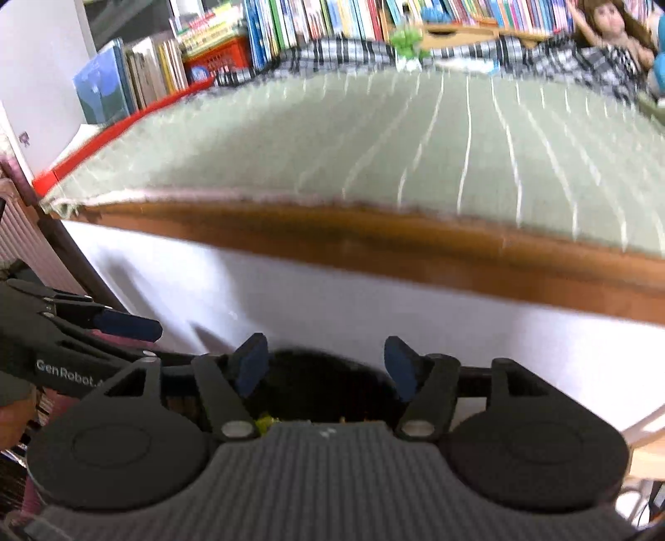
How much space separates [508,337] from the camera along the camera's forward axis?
23.5 cm

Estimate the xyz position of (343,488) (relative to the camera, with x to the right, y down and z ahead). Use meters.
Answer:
(0.002, 0.036, 0.041)

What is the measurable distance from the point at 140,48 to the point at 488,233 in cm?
94.0

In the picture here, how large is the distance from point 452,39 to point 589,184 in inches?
22.90

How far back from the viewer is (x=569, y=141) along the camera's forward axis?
0.563 feet

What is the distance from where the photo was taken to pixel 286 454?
49mm

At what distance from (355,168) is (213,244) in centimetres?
17.0

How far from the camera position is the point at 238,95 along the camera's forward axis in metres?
0.443

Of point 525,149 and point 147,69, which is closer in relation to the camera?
point 525,149

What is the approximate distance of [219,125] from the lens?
0.348 metres

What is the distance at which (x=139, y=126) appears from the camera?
0.506 meters

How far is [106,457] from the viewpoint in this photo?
38 mm

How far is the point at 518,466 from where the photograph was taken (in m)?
0.040

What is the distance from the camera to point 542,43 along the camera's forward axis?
40.3cm

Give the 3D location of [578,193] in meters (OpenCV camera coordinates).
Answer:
(0.136, -0.040, 0.125)

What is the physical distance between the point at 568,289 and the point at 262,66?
0.848 meters

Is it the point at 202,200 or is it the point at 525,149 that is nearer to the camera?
the point at 525,149

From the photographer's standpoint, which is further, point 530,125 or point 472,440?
point 530,125

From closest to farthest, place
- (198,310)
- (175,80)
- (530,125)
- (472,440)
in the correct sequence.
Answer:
(472,440), (530,125), (198,310), (175,80)

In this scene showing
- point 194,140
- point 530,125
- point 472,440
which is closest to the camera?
point 472,440

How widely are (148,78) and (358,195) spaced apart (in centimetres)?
82.4

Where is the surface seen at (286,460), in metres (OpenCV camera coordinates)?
(-0.008, 0.035, 0.047)

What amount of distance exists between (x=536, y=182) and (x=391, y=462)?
159 millimetres
